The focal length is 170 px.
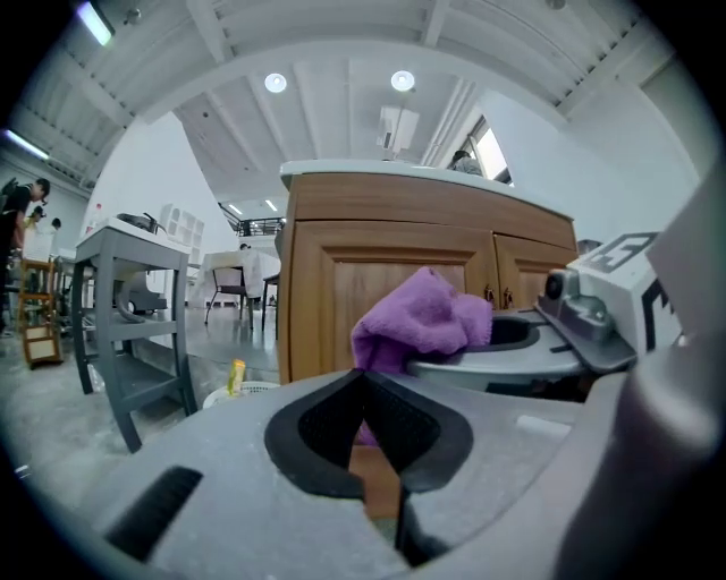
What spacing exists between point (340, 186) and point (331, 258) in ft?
0.323

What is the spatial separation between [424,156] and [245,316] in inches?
240.56

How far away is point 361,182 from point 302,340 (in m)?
0.212

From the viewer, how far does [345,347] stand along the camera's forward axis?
0.196 metres

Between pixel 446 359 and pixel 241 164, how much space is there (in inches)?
278.52

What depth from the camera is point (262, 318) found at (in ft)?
4.142

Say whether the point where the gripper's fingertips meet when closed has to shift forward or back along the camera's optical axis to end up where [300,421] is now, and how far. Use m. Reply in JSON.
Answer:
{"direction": "back", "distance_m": 0.059}

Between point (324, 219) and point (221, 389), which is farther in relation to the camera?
point (221, 389)

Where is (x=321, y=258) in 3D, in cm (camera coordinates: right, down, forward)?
(-5.0, -3.3, 20.0)

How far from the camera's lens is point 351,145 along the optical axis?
442.5cm

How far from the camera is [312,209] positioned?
0.662 feet

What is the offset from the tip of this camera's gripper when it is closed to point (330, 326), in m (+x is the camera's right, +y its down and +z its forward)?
(-0.046, -0.006, 0.085)

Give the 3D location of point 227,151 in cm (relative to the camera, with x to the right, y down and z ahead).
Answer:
(-411.3, -409.9, 355.2)

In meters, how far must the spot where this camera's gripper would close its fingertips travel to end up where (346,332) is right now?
0.092

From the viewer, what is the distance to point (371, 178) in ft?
0.681

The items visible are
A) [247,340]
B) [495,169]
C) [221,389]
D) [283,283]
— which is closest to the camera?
[283,283]

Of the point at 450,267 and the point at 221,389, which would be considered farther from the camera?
the point at 221,389

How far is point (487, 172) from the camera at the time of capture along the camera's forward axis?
2.981 m

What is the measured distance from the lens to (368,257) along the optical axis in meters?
0.204

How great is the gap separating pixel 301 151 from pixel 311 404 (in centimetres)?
642.5

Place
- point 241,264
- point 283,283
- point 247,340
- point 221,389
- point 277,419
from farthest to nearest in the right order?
point 241,264 > point 247,340 > point 221,389 > point 283,283 > point 277,419

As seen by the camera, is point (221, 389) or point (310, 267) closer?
point (310, 267)

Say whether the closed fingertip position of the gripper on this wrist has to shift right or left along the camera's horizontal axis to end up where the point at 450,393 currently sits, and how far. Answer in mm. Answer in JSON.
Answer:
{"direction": "right", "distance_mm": 30}

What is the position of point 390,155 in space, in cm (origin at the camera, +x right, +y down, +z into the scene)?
(91.6, -434.7, 487.2)

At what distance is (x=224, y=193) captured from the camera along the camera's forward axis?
496.0cm

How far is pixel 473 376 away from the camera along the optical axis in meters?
0.074

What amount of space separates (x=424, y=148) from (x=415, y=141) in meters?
0.435
